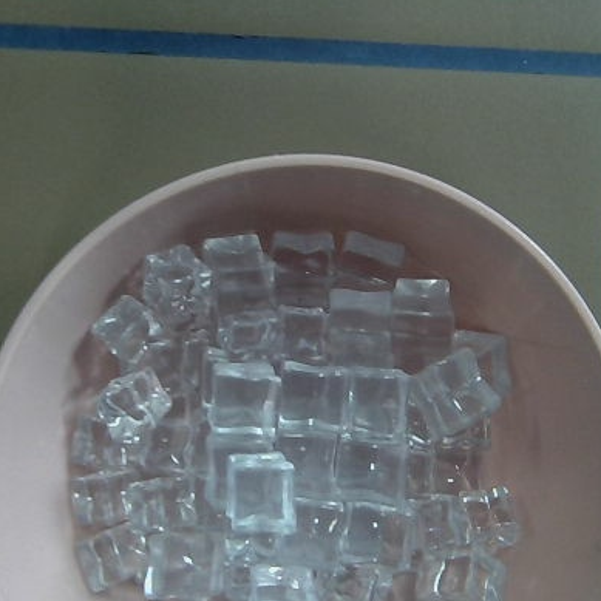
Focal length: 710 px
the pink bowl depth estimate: 250 mm
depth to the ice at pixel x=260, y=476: 254 mm
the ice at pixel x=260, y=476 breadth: 23 mm
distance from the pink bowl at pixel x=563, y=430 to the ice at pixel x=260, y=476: 107 mm
